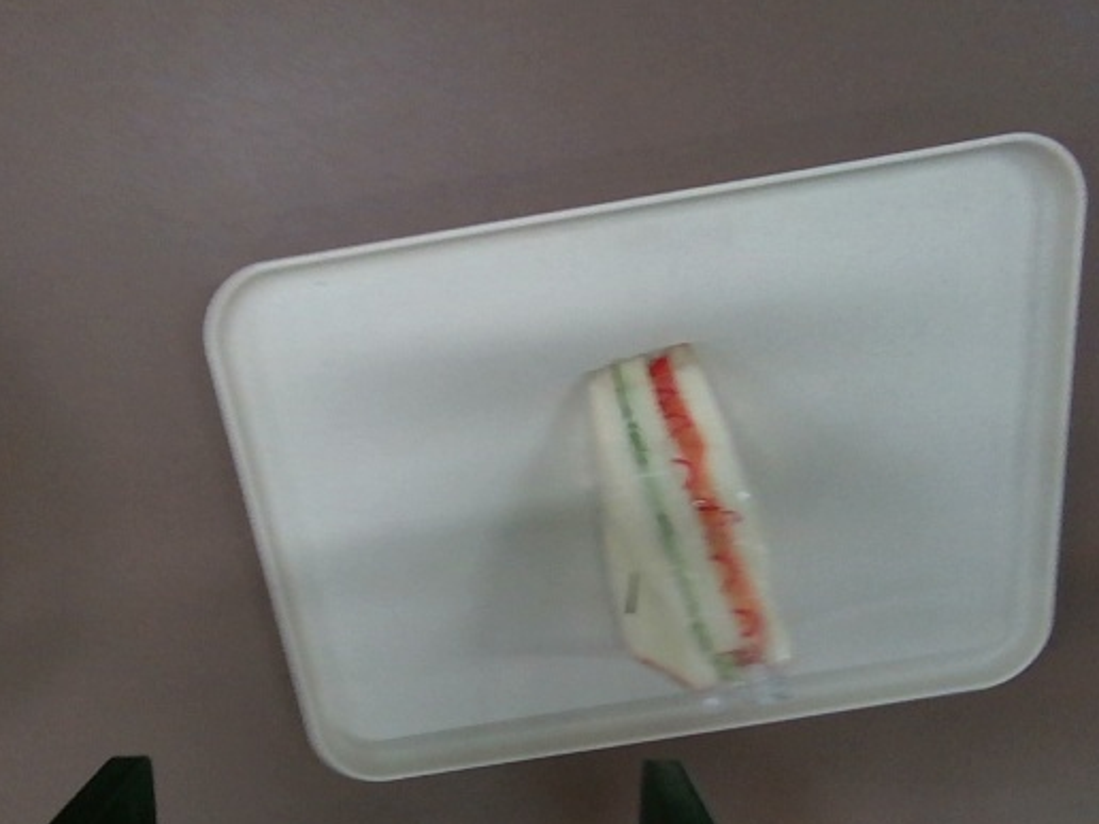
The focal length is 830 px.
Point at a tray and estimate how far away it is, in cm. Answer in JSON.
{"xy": [397, 473], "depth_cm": 38.9}
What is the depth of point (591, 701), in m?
0.43
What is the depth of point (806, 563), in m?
0.41
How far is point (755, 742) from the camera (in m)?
0.44
